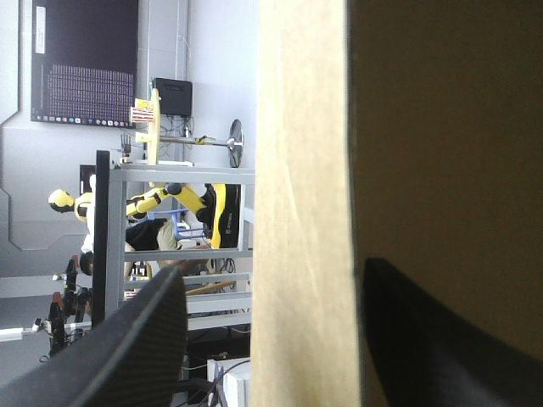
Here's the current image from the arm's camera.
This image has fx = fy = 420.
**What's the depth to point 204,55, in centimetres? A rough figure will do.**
362 cm

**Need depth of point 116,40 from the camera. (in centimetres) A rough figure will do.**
332 cm

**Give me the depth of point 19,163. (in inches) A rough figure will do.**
116 in

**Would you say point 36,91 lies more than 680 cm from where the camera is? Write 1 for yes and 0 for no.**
0

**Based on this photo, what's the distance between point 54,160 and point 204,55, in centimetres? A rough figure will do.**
148 cm

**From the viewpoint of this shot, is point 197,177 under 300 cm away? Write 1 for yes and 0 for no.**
1

